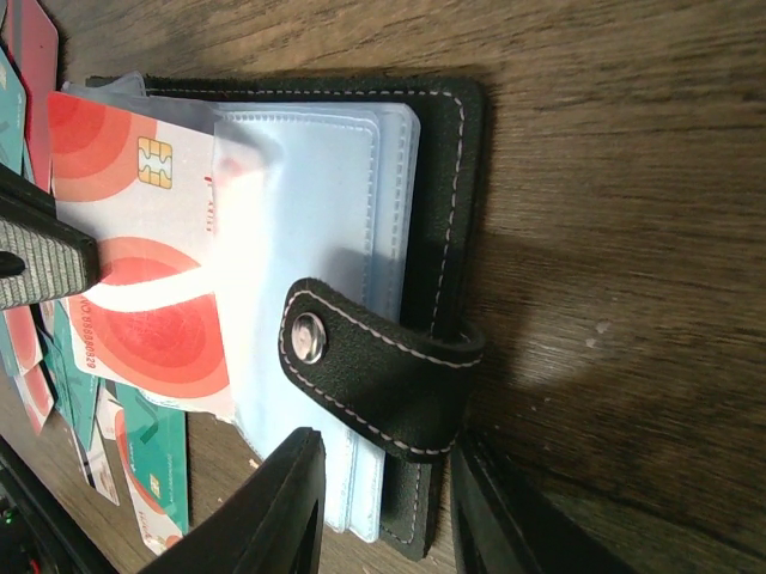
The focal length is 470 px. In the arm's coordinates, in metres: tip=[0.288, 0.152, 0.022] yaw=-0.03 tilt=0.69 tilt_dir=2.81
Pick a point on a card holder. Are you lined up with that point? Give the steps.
Card holder: at (448, 104)
Going straight down, the gripper lands at: (394, 451)
Gap right in the picture ≈ 0.008 m
Gap up in the picture ≈ 0.067 m
Picture right, in the arm's axes = (cos(yaw), sin(yaw)) = (cos(-0.03), sin(-0.03)) = (1.000, -0.030)
Picture up, in the arm's axes = (-sin(yaw), cos(yaw)) = (0.030, 1.000)
Move = gap right * picture right + gap up * picture up = 0.008 * (1.000, -0.030) + 0.067 * (0.030, 1.000) = (0.010, 0.067) m
Goal = tip + move = (0.288, 0.152) + (0.010, 0.067) = (0.298, 0.219) m
Length of the move = sqrt(0.010^2 + 0.067^2) = 0.068 m
Lined up (within 0.02 m)? 0.068 >= 0.02, so no
